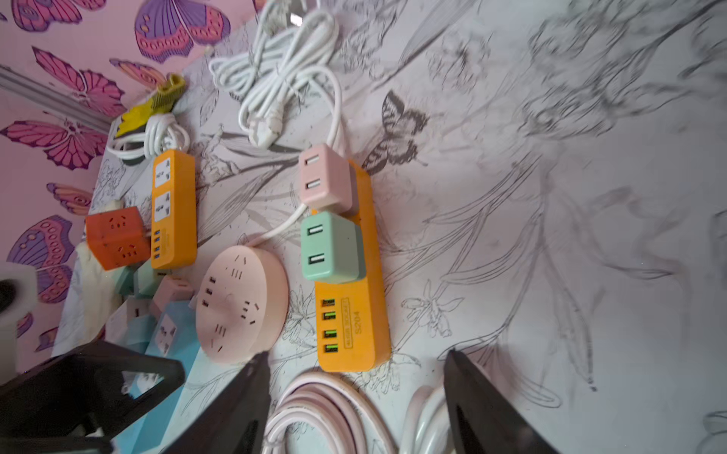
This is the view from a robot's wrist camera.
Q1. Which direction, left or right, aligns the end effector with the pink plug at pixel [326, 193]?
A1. left

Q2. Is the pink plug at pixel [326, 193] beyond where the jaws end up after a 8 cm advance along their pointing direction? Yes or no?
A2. yes

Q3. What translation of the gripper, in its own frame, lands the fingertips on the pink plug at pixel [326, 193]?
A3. left 2.2 cm, up 2.8 cm, forward 10.0 cm

